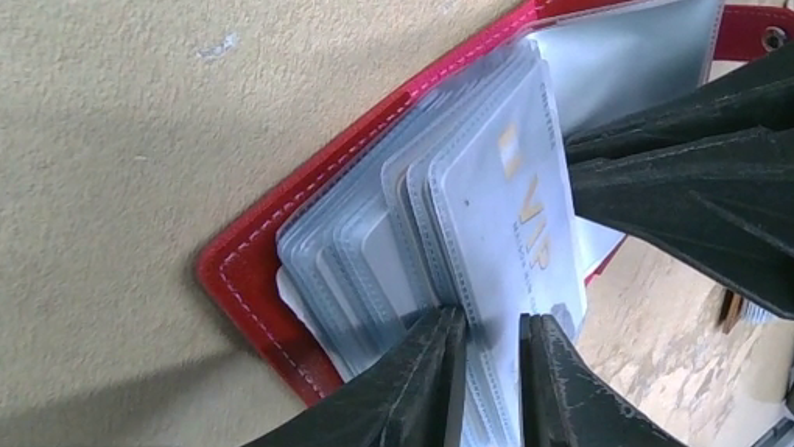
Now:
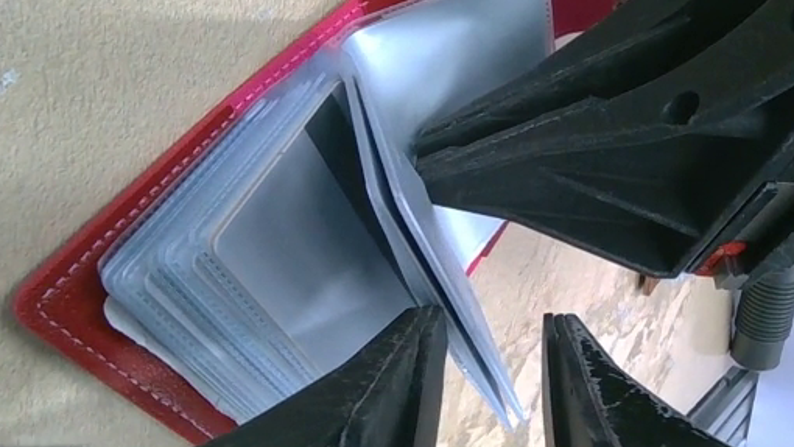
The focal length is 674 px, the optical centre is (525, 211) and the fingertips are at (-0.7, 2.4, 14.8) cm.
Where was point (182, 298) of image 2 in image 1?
[346, 278]
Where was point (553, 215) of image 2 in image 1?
[687, 240]
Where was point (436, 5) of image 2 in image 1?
[611, 18]
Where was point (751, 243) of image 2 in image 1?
out of view
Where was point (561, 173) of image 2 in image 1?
[710, 199]
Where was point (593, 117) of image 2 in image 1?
[761, 147]
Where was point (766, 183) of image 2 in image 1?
out of view
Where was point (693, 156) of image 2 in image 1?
out of view
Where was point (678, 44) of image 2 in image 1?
out of view
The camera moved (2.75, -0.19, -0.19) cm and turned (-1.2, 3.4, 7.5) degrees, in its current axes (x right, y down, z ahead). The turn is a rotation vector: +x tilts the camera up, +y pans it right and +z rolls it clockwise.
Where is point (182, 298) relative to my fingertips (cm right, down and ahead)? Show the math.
In image 1: (346, 278)
Lens distortion: small
Corrected for the turn = (346, 278) rotated by (1.2, -3.4, -7.5) degrees = (313, 291)
Disparity in x = 313 - 182 = 131 px
Pixels from centre = 313 - 525 = -212 px
Depth = (focal length * move right - pixels from centre * move ahead) / disparity = (674 * 2.75 - (-212) * (-0.19)) / 131 = (1853.5 - 40.28) / 131 = 1813.22 / 131 = 13.8 cm
Right of the camera = (x - centre x) * depth / focal length = (182 - 525) * 13.8 / 674 = -7.0 cm
Down from the camera = (y - centre y) * depth / focal length = (298 - 211) * 13.8 / 674 = 1.8 cm
Offset = (right, down, depth) - fingertips = (-7.0, 1.8, 13.8) - (-0.7, 2.4, 14.8) = (-6.3, -0.6, -1.0) cm
Between the fingers? no
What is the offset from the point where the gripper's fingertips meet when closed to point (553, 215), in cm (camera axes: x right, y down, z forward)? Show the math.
In image 1: (687, 240)
Lens distortion: small
Corrected for the turn = (687, 240) rotated by (1.2, -3.4, -7.5) degrees = (647, 207)
Disparity in x = 647 - 553 = 94 px
Pixels from centre = 647 - 525 = 122 px
Depth = (focal length * move right - pixels from centre * move ahead) / disparity = (674 * 2.75 - 122 * (-0.19)) / 94 = (1853.5 - (-23.18)) / 94 = 1876.68 / 94 = 20.0 cm
Right of the camera = (x - centre x) * depth / focal length = (553 - 525) * 20.0 / 674 = 0.8 cm
Down from the camera = (y - centre y) * depth / focal length = (215 - 211) * 20.0 / 674 = 0.1 cm
Offset = (right, down, depth) - fingertips = (0.8, 0.1, 20.0) - (-0.7, 2.4, 14.8) = (1.5, -2.3, 5.2) cm
Between the fingers? no
